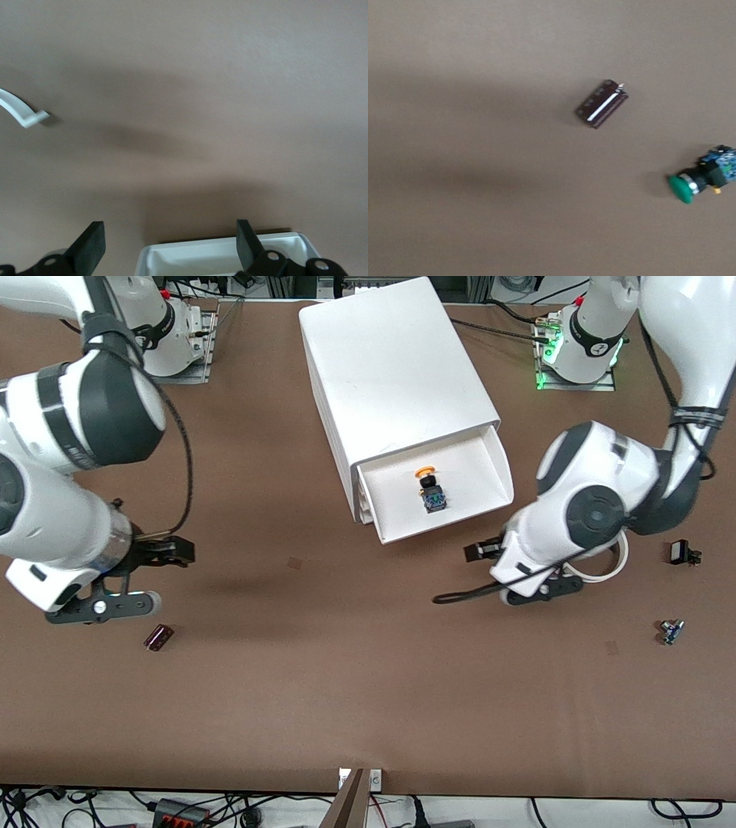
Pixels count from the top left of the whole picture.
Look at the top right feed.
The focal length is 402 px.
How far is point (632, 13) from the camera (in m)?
0.436
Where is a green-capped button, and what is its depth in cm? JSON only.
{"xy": [704, 176], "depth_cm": 46.6}
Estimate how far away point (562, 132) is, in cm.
47.1
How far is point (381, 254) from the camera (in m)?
0.509
